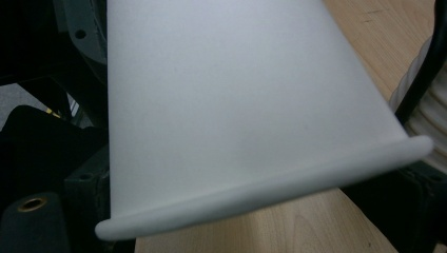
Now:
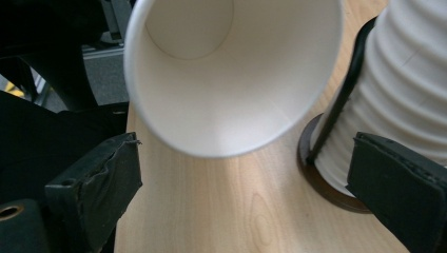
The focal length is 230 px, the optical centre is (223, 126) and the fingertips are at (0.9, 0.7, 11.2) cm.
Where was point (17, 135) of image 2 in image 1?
[37, 149]
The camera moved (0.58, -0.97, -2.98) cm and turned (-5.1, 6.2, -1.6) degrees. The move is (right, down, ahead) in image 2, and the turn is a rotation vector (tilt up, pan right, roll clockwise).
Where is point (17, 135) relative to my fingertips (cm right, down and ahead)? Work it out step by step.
Match in image 1: (37, 149)
Lens distortion: small
Without the rotation = (37, 149) rotated by (5.1, -6.2, 1.6) degrees = (-8, 124)
Parallax in x = -8 - 17 = -25 px
Pixels from centre = -8 - 223 = -231 px
Depth = (focal length · move right - pixels from centre · move ahead) / parallax = (230 · 0.58 - (-231) · (-2.98)) / (-25) = (133.4 - 688.38) / (-25) = -554.98 / (-25) = 22.2 cm
Right of the camera ≈ -20.1 cm
Down from the camera ≈ 0.9 cm
From the fingertips = (right, down, depth) - fingertips = (-20.1, 0.9, 22.2) - (0.9, 0.7, 11.2) = (-21.0, 0.2, 11.0) cm
Is that point where the fingertips would close? no
